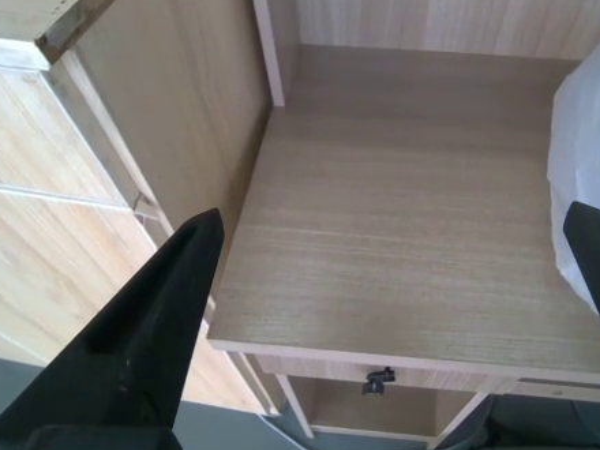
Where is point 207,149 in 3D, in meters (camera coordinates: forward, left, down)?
(0.465, 0.091, -0.075)

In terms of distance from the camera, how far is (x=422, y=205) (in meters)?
0.482

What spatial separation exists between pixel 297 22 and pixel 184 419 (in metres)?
0.884

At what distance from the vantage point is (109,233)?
0.413m

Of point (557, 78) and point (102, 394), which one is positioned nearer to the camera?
point (102, 394)

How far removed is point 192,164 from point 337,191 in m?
0.157

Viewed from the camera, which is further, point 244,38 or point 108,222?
point 244,38

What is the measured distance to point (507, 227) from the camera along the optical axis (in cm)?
45.6

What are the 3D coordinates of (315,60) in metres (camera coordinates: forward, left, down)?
(0.647, -0.024, -0.234)

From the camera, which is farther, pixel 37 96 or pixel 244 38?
pixel 244 38

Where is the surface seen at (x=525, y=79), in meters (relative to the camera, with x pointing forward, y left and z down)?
(0.597, -0.313, -0.202)

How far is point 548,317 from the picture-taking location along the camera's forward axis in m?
0.393

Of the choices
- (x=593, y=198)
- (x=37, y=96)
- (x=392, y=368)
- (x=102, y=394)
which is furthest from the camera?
(x=392, y=368)

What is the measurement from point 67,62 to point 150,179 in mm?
113

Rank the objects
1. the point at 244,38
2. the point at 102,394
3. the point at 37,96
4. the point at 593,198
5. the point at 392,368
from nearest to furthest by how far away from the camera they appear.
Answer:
the point at 102,394, the point at 37,96, the point at 593,198, the point at 392,368, the point at 244,38

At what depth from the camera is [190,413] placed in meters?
1.053

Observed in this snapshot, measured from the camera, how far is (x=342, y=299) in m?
0.425

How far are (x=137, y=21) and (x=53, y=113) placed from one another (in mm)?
88

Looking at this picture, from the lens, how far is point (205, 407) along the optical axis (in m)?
1.054

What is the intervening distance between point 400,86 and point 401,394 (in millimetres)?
647

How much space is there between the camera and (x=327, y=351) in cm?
39.8

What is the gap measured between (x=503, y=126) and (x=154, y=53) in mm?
414

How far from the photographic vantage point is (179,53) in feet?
1.272
